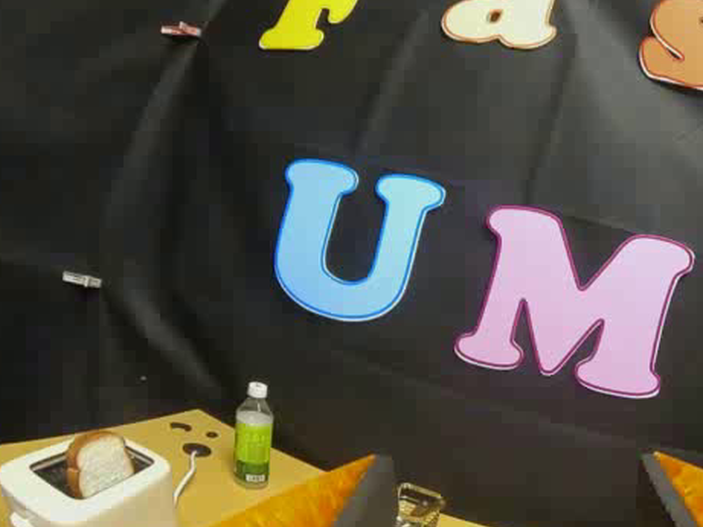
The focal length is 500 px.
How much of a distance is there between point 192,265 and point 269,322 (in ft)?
0.872

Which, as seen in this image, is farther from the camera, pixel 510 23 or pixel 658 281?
pixel 510 23

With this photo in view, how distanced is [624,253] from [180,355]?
0.996 m

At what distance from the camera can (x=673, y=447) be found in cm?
65.6

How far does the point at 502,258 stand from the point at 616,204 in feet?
0.723

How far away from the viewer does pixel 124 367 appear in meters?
1.206

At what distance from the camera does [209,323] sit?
3.612ft

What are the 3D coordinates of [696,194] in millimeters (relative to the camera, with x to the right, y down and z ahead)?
(557, -137, 673)

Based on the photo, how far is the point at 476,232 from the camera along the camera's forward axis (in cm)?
83.5

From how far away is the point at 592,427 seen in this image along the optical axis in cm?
72.0

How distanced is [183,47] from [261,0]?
263mm

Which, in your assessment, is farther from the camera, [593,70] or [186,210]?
[186,210]

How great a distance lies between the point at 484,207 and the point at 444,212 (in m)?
0.072

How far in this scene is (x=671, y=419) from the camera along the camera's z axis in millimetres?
662

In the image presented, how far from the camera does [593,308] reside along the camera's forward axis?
2.402 ft

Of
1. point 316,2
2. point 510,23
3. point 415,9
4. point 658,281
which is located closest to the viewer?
point 658,281

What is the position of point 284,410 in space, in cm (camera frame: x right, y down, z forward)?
(-15.5, 33.8, 99.3)

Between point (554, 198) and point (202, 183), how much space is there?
2.601 feet

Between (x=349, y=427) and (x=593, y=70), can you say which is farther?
(x=349, y=427)

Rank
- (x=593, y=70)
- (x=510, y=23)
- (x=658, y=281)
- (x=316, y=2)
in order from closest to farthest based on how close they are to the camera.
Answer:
(x=658, y=281) → (x=593, y=70) → (x=510, y=23) → (x=316, y=2)

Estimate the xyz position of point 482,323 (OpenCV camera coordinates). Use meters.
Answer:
(0.217, 0.117, 0.815)

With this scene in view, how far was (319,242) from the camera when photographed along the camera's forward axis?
3.189 feet

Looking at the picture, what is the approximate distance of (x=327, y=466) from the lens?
0.942 metres
